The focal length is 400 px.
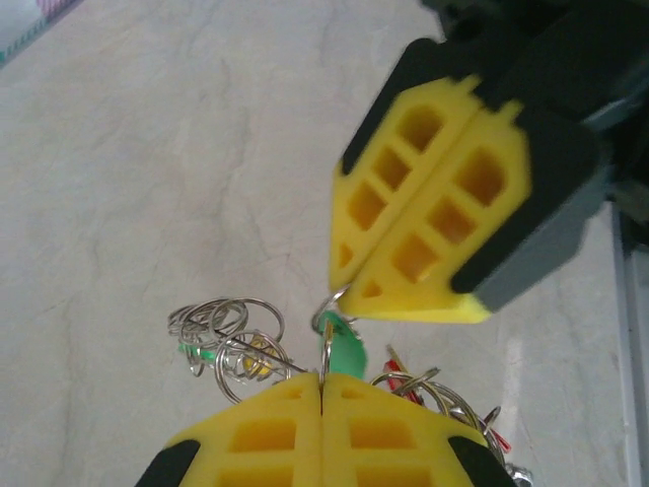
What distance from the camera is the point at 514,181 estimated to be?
0.08 meters

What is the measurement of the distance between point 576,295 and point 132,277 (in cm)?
38.2

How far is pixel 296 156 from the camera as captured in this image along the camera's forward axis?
1.363 feet

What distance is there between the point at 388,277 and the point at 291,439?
4.3 centimetres

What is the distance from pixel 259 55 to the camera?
504 millimetres

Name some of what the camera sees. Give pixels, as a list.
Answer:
- green tag (346, 352)

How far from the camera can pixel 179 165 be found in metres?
0.41

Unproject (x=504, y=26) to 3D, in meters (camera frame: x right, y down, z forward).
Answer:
(0.039, -0.046, 0.083)

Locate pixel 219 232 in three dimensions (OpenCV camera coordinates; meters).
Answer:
(-0.091, -0.011, 0.366)

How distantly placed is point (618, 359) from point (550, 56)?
1.087 ft

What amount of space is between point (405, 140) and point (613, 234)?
14.93 inches

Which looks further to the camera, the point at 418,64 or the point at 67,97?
the point at 67,97

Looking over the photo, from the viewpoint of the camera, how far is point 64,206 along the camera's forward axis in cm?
37.8

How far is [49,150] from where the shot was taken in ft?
1.36

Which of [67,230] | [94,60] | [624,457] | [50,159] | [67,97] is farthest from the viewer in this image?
[94,60]

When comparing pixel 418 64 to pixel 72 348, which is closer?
pixel 418 64

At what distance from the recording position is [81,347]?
0.31 meters

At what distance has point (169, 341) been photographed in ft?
1.02
